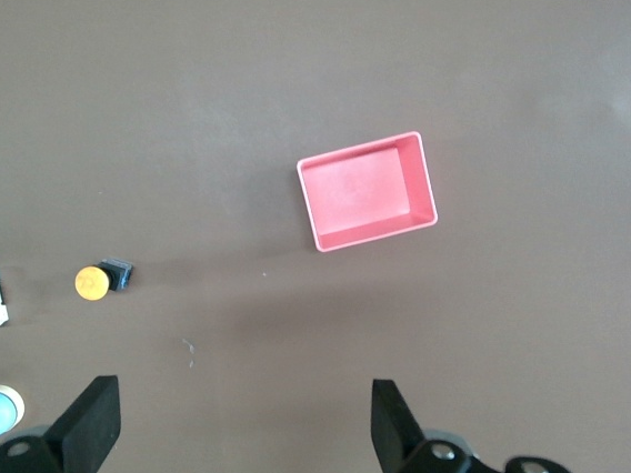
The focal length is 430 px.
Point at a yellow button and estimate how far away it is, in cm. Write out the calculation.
Pixel: (91, 279)
Edge pixels: (76, 275), (107, 291)
Size in pixels = √((107 - 76)² + (291 - 275)²) = 35 px
Actual size ≈ 4.0 cm
Distance = focal length × actual size / size in pixels = 430 × 4.0 / 35 = 49.1 cm
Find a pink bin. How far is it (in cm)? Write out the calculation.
Pixel: (368, 190)
Edge pixels: (306, 206), (428, 177)
Size in pixels = √((428 - 306)² + (206 - 177)²) = 125 px
Actual size ≈ 15.5 cm
Distance = focal length × actual size / size in pixels = 430 × 15.5 / 125 = 53.3 cm
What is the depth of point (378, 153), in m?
0.552
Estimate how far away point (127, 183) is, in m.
0.555
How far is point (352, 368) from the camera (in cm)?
58.8
